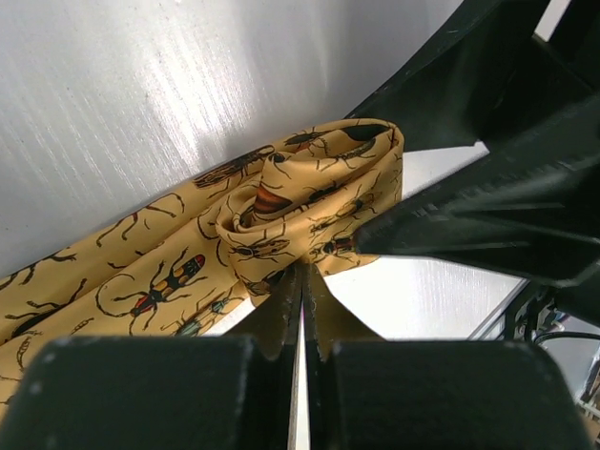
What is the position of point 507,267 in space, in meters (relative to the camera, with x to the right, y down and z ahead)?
(0.071, 0.014, 0.123)

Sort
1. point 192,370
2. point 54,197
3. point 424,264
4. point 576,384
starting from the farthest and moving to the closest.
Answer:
point 576,384 → point 424,264 → point 54,197 → point 192,370

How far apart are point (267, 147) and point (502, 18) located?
93 millimetres

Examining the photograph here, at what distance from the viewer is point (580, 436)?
0.091 feet

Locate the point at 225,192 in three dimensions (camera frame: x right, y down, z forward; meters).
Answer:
(-0.026, -0.012, 0.133)

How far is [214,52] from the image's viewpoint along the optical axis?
0.402 feet

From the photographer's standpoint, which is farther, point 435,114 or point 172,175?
point 435,114

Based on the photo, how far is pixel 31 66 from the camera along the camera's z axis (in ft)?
0.316

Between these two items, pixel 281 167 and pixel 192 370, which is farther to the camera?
pixel 281 167

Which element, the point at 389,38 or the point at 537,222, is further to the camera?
the point at 389,38

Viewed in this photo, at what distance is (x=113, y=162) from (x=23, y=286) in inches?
1.75

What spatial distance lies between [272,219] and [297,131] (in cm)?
4.6

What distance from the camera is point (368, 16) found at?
156mm

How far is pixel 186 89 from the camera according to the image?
0.120 metres

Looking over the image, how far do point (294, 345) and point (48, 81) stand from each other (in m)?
0.095

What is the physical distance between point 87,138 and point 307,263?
0.267 feet

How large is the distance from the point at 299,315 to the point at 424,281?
176 mm

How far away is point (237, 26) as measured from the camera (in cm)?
12.4

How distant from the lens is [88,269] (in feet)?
0.380

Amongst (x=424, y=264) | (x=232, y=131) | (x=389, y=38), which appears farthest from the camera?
(x=424, y=264)

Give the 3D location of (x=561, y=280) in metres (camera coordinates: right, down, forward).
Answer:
(0.087, 0.019, 0.120)

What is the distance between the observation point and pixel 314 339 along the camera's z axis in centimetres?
7.6

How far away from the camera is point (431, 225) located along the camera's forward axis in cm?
11.8
